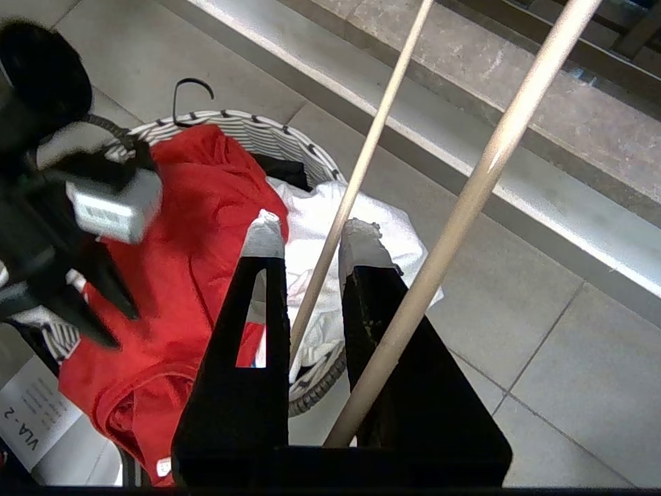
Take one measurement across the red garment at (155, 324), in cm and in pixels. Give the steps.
True size ≈ 34.8 cm
Endpoints: (105, 435), (239, 144)
Size in pixels = sqrt((239 - 105)^2 + (435 - 144)^2) = 320 px
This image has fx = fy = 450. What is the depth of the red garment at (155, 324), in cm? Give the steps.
Distance = focal length * true size / size in pixels = 450 * 34.8 / 320 = 48.9 cm
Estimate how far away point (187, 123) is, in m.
0.558
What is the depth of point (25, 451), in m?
0.569
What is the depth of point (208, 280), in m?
0.447
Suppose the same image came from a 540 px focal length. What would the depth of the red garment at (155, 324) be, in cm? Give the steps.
Distance = focal length * true size / size in pixels = 540 * 34.8 / 320 = 58.7 cm
